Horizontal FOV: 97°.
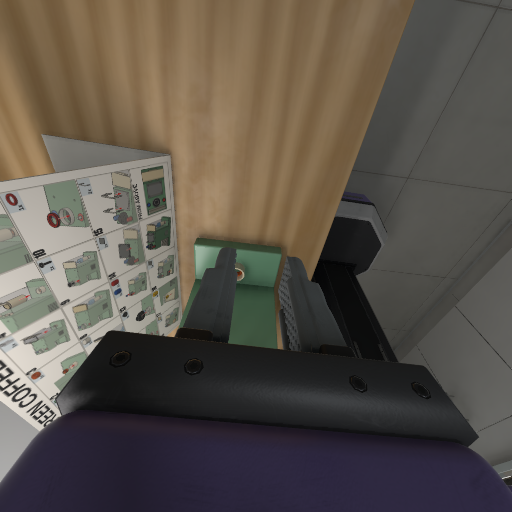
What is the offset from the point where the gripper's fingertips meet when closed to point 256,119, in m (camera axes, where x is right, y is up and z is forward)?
(-0.001, 0.207, 0.172)

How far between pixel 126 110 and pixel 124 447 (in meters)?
0.41

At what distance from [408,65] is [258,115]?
1.00m

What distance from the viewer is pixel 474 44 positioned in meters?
0.85

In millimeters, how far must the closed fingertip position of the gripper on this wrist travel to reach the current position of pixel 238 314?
284

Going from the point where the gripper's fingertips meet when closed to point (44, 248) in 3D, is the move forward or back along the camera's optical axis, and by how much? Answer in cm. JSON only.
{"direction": "forward", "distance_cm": 10.6}

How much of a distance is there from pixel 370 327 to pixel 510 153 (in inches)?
43.67

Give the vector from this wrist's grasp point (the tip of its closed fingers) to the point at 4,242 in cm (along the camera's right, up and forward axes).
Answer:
(-25.5, 2.3, 7.4)

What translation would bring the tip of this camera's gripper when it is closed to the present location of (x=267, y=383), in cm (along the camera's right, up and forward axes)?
(0.1, -2.2, -9.8)

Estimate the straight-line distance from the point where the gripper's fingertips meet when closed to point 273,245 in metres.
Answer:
0.31

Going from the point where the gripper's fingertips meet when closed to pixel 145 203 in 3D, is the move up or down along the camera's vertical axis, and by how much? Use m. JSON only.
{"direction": "up", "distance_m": 0.091}

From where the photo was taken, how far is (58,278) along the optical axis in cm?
28.6

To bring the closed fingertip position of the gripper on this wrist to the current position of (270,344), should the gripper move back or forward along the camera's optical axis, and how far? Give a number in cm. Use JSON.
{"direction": "forward", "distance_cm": 22.3}

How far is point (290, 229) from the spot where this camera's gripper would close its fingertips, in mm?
293

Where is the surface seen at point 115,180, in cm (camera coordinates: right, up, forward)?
(-18.4, 9.9, 29.6)

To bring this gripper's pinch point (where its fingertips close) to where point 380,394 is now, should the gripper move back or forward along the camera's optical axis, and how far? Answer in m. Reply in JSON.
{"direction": "back", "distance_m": 0.095}

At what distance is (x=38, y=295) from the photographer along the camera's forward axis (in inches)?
10.78

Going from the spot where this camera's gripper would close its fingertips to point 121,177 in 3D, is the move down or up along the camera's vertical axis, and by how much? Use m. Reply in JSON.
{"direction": "up", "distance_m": 0.114}

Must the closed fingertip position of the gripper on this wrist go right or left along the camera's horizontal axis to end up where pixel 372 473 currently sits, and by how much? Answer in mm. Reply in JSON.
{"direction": "right", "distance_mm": 20}

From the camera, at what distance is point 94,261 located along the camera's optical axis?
317 mm
